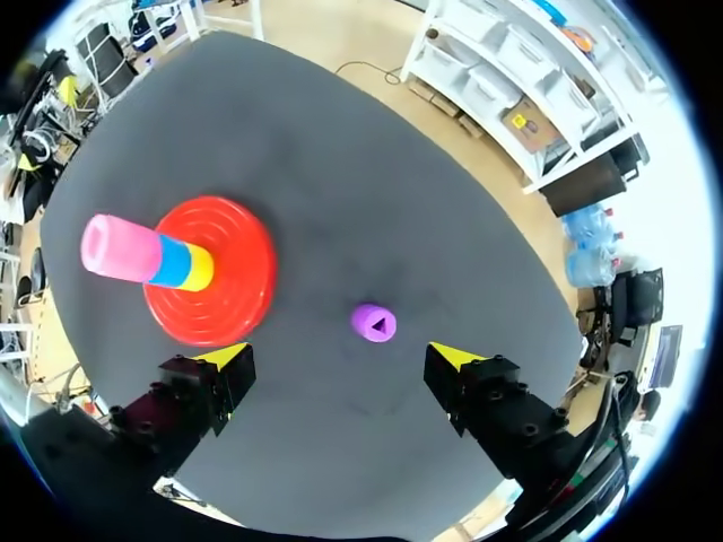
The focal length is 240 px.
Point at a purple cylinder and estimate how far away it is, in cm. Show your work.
Location: (375, 322)
Edges: (373, 305), (373, 341)
Size in the image = 341 - 305 = 36 px
Real size ≈ 3.3 cm
Depth = focal length × real size / size in the image = 240 × 3.3 / 36 = 22.0 cm
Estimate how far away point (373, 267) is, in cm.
26.9
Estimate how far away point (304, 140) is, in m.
0.281
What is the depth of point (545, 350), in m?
0.287
